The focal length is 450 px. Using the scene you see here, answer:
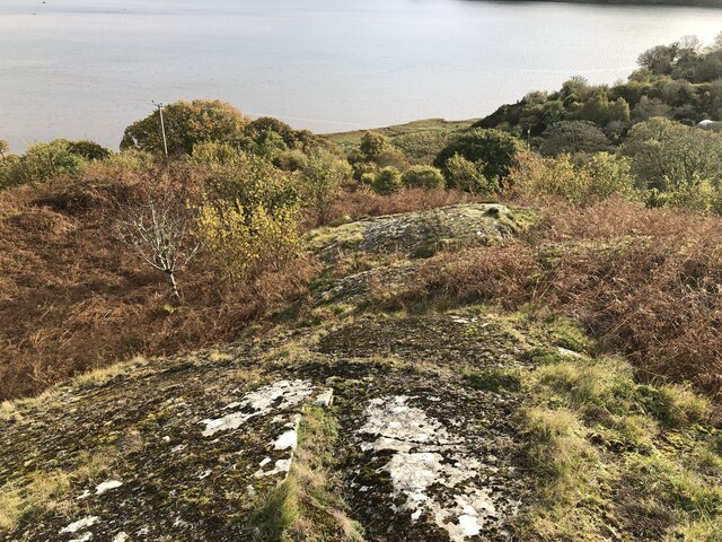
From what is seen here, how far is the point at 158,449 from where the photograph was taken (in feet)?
18.1

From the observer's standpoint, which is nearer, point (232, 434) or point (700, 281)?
point (232, 434)

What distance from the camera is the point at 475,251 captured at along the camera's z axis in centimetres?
1233

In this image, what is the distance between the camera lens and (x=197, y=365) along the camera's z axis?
29.2ft

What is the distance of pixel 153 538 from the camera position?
4.18m

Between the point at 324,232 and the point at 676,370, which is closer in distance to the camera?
the point at 676,370

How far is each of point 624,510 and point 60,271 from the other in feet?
72.3

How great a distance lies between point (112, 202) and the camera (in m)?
25.3

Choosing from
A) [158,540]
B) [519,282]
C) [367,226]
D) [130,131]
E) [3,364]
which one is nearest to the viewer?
[158,540]

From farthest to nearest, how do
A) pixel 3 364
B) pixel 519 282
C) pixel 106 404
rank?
pixel 3 364
pixel 519 282
pixel 106 404

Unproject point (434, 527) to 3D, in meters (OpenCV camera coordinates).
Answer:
(0.66, 2.29, 4.05)

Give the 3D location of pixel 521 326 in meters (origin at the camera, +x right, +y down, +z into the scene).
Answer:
(2.82, 0.98, 7.97)

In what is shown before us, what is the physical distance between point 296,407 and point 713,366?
6020 millimetres

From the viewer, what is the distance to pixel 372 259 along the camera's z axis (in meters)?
15.8

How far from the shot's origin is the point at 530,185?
26.3 m

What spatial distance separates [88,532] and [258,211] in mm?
12916

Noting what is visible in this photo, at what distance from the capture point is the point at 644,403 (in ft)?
19.5

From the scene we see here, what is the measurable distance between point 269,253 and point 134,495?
40.2 ft

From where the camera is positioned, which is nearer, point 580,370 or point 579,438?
point 579,438

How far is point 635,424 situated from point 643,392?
889 mm

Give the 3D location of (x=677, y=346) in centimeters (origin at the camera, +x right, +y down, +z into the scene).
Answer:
(486, 115, 699)

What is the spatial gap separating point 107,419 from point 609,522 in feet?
21.5

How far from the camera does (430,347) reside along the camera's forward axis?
754 centimetres
